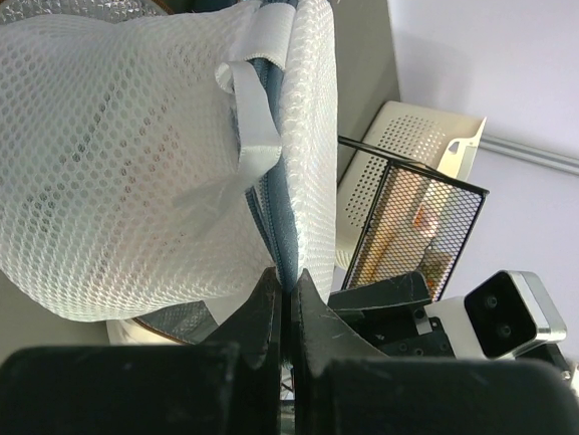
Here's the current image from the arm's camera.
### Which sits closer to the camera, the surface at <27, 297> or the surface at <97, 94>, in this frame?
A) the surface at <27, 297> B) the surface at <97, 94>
B)

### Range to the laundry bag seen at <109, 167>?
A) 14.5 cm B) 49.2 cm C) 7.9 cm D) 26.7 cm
A)

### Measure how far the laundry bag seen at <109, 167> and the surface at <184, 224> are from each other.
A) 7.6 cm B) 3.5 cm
B)

